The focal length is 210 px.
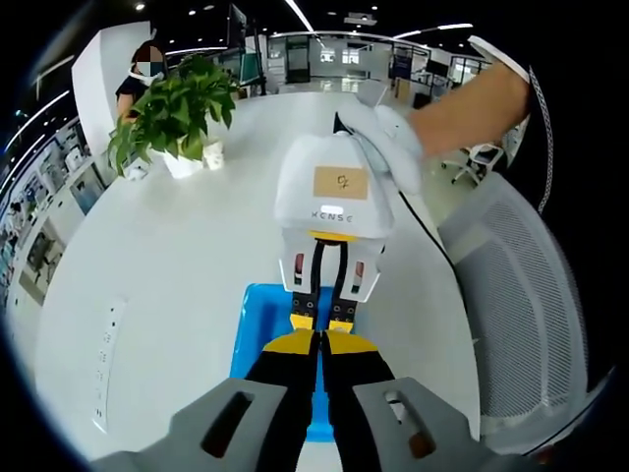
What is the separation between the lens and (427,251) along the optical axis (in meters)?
0.320

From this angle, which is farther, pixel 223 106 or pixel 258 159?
pixel 258 159

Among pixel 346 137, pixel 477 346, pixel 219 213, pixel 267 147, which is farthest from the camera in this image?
pixel 267 147

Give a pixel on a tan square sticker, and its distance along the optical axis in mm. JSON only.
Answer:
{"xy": [341, 181], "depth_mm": 93}

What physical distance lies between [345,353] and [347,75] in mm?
5828

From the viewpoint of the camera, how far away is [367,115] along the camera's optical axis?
0.284ft

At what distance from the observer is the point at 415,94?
3615mm

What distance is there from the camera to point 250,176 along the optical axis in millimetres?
472

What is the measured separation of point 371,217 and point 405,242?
27.0 cm

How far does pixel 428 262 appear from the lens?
30.6 centimetres

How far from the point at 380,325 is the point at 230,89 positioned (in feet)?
1.927

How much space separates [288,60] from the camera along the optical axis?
3872 mm

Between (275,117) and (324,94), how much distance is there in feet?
2.148

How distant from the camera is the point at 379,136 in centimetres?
8.7

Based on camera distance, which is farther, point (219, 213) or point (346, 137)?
point (219, 213)

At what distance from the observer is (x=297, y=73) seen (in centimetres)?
412.2

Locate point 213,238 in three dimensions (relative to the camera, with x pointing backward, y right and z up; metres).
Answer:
(-0.341, -0.190, -0.002)

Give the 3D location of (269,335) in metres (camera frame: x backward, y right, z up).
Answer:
(-0.232, -0.061, -0.121)
